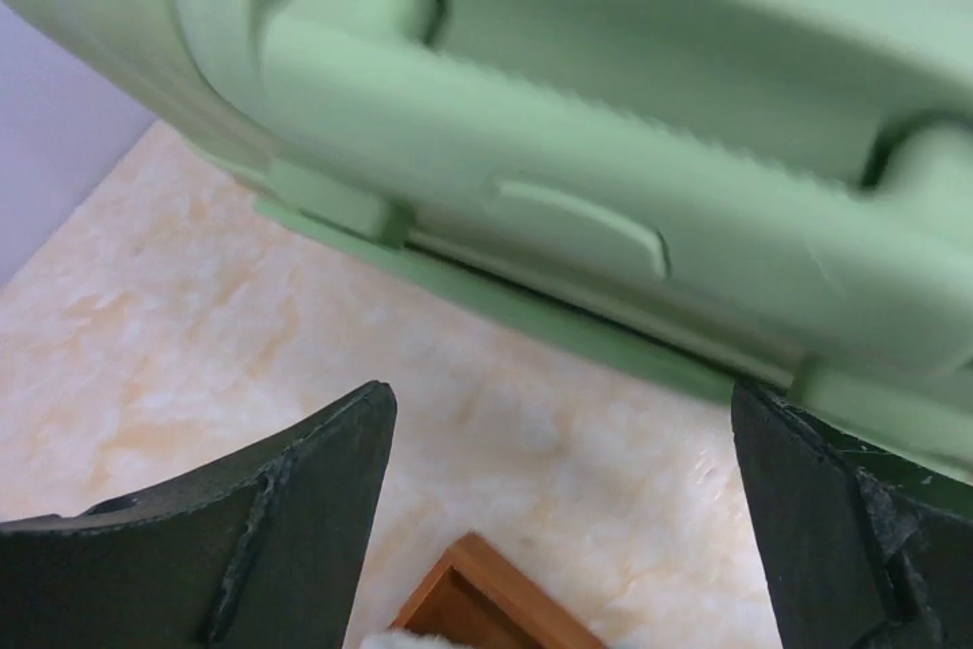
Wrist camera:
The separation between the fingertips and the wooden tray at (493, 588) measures 7 inches.
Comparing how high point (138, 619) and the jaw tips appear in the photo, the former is lower.
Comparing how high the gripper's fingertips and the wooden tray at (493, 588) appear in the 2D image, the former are higher.
